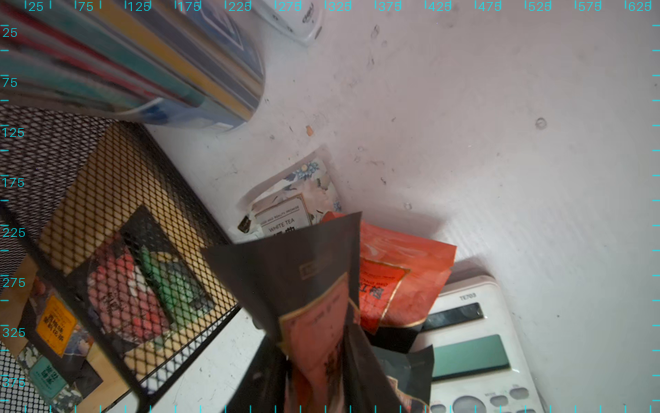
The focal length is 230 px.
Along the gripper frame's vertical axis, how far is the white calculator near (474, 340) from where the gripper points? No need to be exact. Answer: down: 0.04 meters
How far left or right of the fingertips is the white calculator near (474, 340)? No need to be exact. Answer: right: 0.09 meters
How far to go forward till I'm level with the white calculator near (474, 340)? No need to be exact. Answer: around 0.03 meters
